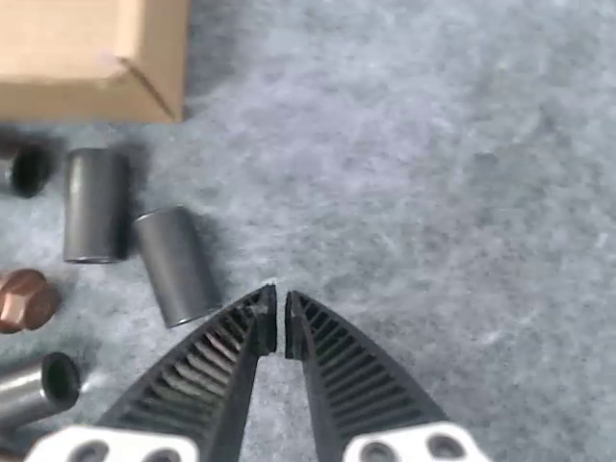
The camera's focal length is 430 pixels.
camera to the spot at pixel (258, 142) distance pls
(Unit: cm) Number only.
14.9

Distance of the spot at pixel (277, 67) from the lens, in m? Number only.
0.151

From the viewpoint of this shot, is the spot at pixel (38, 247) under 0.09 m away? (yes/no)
no

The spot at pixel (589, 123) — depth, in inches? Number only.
5.5

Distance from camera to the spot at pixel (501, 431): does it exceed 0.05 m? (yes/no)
yes

